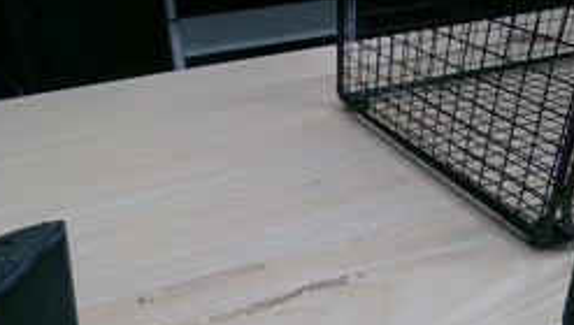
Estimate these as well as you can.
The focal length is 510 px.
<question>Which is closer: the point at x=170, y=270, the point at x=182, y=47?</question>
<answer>point at x=170, y=270</answer>
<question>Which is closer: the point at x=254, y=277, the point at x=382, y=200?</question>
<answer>point at x=254, y=277</answer>
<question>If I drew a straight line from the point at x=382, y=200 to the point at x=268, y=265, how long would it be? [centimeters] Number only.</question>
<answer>8.2</answer>
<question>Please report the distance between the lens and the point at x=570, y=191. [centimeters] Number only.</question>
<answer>22.8</answer>
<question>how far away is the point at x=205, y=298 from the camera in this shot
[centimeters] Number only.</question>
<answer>22.0</answer>
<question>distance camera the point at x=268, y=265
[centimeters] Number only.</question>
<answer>23.7</answer>
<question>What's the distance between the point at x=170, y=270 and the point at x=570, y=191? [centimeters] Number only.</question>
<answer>18.7</answer>
